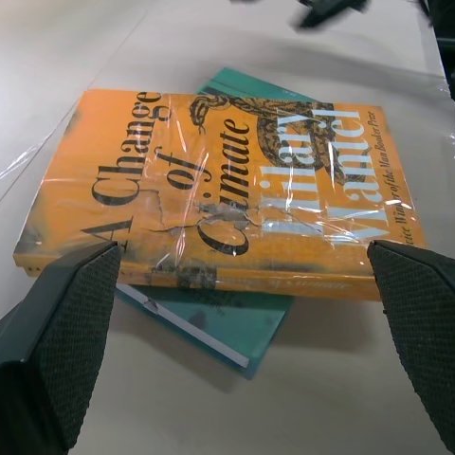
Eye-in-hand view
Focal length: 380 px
Q: How far does the teal book at pixel column 234, row 326 lie from the point of view of this shot? Answer in a sentence.
A: In camera coordinates, the teal book at pixel column 234, row 326 has a depth of 204mm.
Q: From where this photo was taken, how far away is the yellow-orange book at pixel column 232, row 193? Answer in a sentence.
A: Along the camera's viewing axis, the yellow-orange book at pixel column 232, row 193 is 229mm out.
Q: What length does the yellow-orange book at pixel column 232, row 193 have? Answer in a sentence.
A: The real-world length of the yellow-orange book at pixel column 232, row 193 comes to approximately 225mm.
